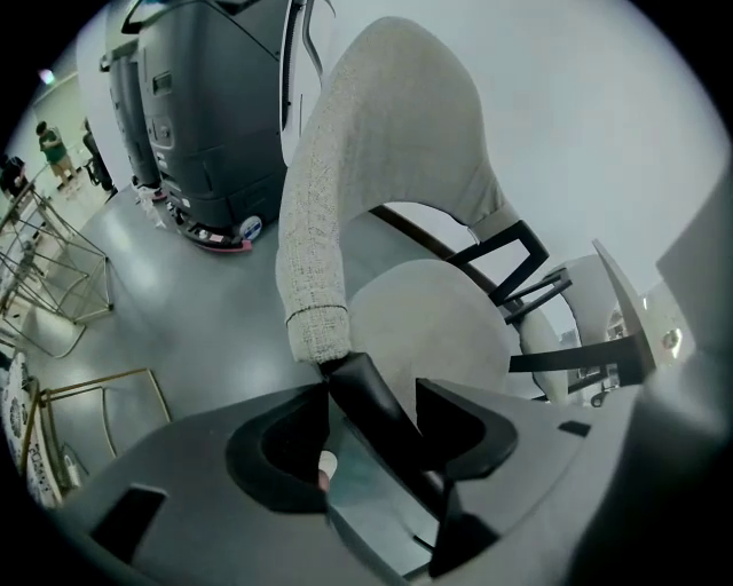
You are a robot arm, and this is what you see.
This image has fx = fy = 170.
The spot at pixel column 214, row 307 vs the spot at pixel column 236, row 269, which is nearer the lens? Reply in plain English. The spot at pixel column 214, row 307 sits closer.
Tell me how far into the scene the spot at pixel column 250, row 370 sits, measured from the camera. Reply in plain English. Looks like 51.6 cm.
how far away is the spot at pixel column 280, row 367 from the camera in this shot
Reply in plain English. I'd estimate 55.7 cm.
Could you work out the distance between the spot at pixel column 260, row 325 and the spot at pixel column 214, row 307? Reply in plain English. Straight line: 20.9 cm.
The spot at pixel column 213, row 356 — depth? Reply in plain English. Maybe 48.2 cm.
